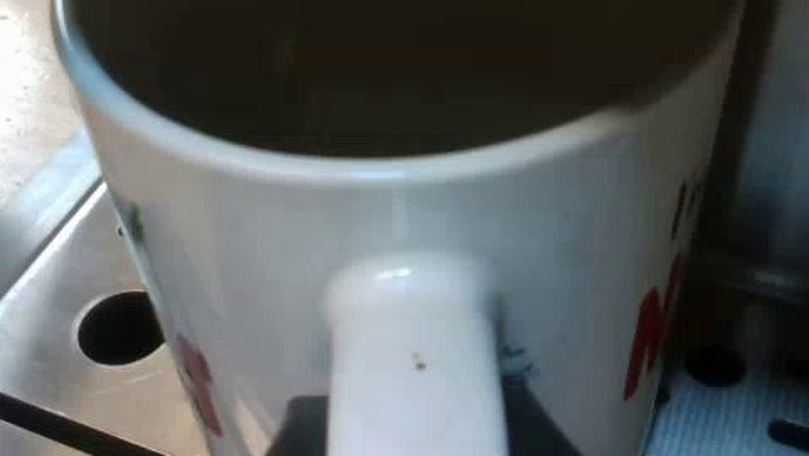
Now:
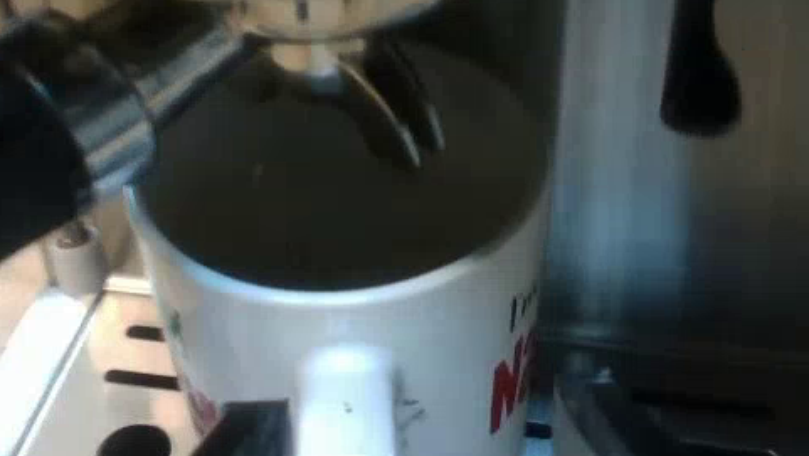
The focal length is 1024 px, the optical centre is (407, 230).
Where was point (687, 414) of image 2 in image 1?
out of view
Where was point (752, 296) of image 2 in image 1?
out of view
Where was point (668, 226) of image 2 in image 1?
out of view
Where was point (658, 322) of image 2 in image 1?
out of view
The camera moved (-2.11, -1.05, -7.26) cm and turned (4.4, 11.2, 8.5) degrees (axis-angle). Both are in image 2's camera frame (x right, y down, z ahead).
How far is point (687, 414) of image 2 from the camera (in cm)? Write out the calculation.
In image 1: out of view, so can't triangulate
Depth ≈ 26.9 cm
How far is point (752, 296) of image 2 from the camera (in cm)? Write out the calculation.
In image 1: out of view, so can't triangulate
Depth ≈ 26.1 cm
